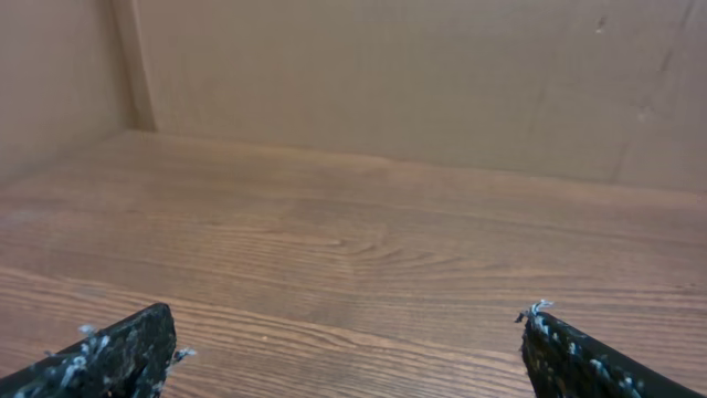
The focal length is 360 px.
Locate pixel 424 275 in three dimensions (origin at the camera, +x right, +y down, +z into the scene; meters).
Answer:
(0.072, 0.078, 0.367)

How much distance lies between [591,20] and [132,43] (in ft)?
2.399

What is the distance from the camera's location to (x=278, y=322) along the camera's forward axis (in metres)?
0.309

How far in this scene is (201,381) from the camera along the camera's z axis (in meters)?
0.258

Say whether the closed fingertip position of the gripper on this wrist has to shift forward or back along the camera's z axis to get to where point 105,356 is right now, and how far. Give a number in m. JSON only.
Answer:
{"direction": "back", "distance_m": 0.026}

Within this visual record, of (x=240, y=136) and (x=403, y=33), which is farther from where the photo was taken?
(x=240, y=136)

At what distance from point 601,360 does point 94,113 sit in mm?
774

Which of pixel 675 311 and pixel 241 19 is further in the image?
pixel 241 19

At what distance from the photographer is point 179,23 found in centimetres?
58.9

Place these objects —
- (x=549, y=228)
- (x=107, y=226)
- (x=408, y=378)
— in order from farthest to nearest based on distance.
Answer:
(x=549, y=228) > (x=107, y=226) > (x=408, y=378)

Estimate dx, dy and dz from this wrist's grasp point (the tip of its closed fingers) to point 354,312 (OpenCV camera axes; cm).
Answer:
(0.0, 6.7, 22.6)

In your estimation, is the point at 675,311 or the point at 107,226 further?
the point at 107,226

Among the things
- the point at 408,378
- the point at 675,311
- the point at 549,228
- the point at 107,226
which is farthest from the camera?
the point at 549,228

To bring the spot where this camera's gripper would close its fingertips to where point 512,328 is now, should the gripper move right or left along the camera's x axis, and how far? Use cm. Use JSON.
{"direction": "right", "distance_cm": 13.8}

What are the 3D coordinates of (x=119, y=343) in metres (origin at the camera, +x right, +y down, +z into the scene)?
(-0.048, 0.030, 0.073)

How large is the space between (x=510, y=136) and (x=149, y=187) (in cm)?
55.2

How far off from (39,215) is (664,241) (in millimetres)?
767

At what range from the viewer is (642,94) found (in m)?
0.515

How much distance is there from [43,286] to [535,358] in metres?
0.417

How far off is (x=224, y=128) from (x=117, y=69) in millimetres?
226

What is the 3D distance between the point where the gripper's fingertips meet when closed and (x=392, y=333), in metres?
0.225

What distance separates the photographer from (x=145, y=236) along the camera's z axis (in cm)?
40.7

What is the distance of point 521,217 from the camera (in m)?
0.475

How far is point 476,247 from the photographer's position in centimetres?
41.2

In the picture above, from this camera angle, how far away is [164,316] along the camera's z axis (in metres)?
0.090

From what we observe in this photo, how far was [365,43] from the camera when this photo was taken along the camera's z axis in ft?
1.810

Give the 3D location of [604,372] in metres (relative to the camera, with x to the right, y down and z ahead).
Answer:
(0.047, 0.032, 0.066)
